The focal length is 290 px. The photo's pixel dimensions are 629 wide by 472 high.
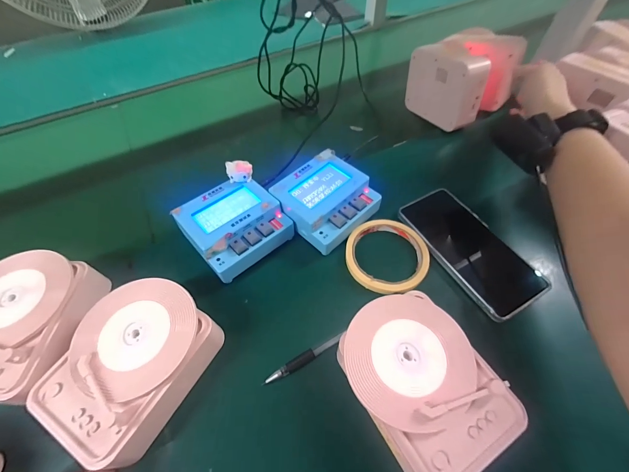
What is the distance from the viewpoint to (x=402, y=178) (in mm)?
467

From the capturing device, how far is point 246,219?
1.045 feet

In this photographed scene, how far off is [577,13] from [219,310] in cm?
60.5

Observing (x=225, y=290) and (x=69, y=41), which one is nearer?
(x=225, y=290)

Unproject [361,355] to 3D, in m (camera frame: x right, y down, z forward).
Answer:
(0.038, 0.097, 0.234)

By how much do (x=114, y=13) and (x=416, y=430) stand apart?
3.702ft

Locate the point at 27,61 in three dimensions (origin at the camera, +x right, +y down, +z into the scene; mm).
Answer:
(-750, -458, 755)

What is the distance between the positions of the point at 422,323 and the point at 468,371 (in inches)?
1.85

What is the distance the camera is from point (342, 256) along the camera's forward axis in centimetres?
34.0

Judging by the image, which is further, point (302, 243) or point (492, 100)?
point (492, 100)

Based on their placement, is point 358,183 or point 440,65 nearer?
point 358,183

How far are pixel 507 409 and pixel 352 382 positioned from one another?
11.5cm

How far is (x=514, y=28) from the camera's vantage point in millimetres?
620

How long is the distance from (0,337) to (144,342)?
12.2 cm

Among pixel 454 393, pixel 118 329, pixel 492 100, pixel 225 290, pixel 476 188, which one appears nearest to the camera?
pixel 454 393

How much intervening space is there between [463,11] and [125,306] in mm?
891

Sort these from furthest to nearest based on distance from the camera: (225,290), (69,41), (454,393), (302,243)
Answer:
(69,41) > (302,243) > (225,290) > (454,393)

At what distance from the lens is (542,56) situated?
17.59 inches

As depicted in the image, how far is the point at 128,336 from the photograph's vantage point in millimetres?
247

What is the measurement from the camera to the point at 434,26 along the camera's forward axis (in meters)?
0.727

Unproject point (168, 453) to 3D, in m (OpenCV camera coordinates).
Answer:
(-0.121, 0.180, 0.238)

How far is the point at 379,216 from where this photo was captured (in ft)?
1.546

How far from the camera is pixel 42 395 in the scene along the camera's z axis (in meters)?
0.227
